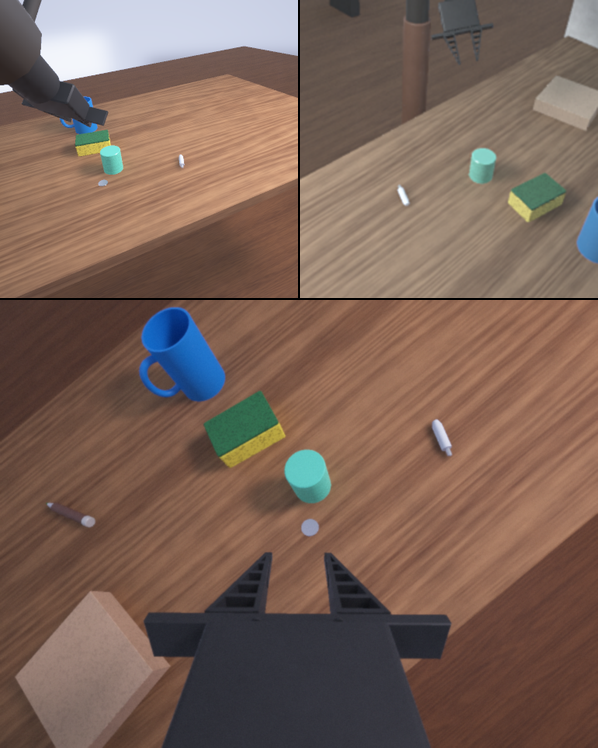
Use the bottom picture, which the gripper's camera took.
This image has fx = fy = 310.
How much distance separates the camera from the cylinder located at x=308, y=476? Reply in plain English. Along the camera's viewing axis, the cylinder located at x=308, y=476 is 35.7 centimetres out.
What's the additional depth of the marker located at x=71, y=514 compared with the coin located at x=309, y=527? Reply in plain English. The range offset of the marker located at x=71, y=514 beyond the coin located at x=309, y=527 is 7.4 centimetres.
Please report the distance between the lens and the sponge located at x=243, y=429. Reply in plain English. In this image, the depth of the sponge located at x=243, y=429 is roughly 41.4 centimetres.
